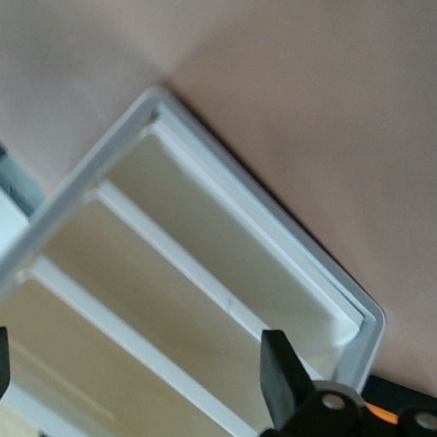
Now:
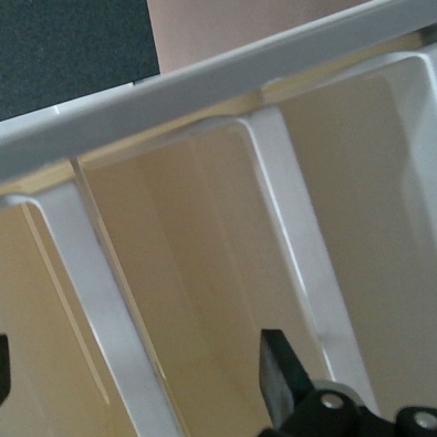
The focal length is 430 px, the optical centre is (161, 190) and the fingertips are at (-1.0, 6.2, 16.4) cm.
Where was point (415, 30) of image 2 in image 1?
[145, 117]
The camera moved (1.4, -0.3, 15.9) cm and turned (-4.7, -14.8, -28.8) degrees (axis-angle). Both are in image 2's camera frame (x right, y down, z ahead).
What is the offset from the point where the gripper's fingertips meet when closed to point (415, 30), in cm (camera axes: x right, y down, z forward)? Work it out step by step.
Match in image 1: (145, 117)
Lens distortion: small
With the camera's turn undone = (145, 117) rotated by (4.7, 14.8, 28.8) degrees = (302, 108)
Shift in x = 302 − 415 = -113 px
Pixels from centre = 302 − 161 = 141 px
Depth = (focal length × move right − pixels from centre × move ahead) ÷ shift = (430 × 1.4 − 141 × 15.9) ÷ (-113) = (602 − 2241.9) ÷ (-113) = -1639.9 ÷ (-113) = 14.5 cm
Right of the camera ≈ 8.7 cm
Down from the camera ≈ -5.5 cm
From the fingertips = (right, down, depth) − fingertips = (8.7, -5.5, 14.5) − (-1.0, 6.2, 16.4) = (9.7, -11.7, -1.9) cm
If I closed now, would that point be between the fingertips? no
